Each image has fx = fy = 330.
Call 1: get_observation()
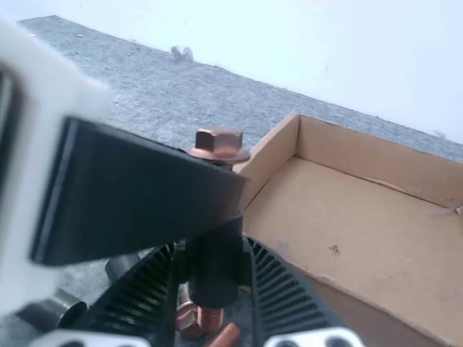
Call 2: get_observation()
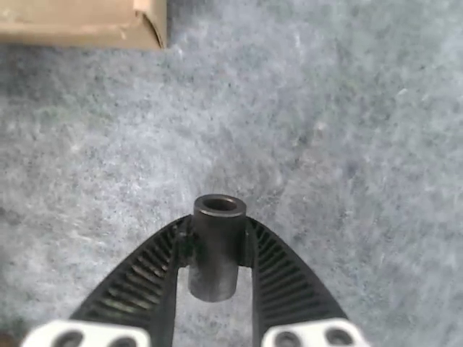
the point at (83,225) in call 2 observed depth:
6in.
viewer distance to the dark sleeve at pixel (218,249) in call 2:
4in.
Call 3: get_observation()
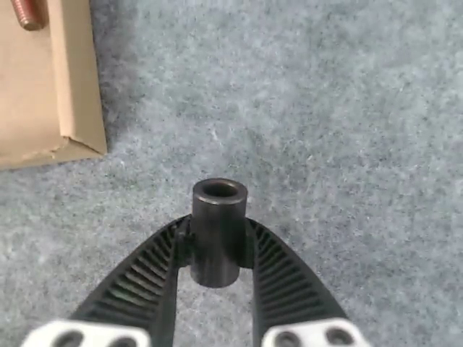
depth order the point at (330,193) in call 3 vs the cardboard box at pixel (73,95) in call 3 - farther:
The point at (330,193) in call 3.
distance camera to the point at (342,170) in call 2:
6in.
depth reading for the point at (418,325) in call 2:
6in.
